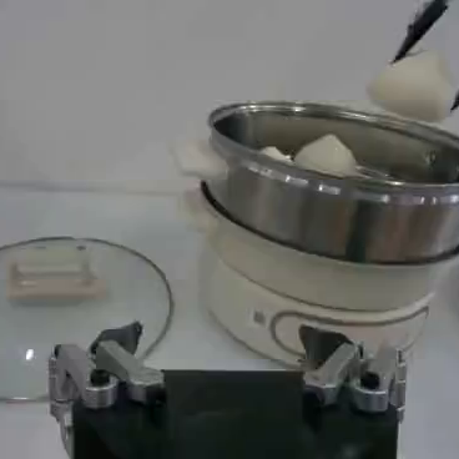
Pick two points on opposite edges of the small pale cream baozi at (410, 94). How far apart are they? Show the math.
Actual size ≈ 5.2 cm
Edges: (401, 60), (418, 119)
Size in the image = sqrt((418 - 401)^2 + (119 - 60)^2) = 61 px
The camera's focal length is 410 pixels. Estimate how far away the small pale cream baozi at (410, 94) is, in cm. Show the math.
Depth = focal length * actual size / size in the image = 410 * 5.2 / 61 = 35.0 cm
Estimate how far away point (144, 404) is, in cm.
12.4
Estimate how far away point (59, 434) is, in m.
0.353
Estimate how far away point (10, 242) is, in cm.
60.8
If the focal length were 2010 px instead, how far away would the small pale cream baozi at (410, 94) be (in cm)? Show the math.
Depth = focal length * actual size / size in the image = 2010 * 5.2 / 61 = 171.3 cm
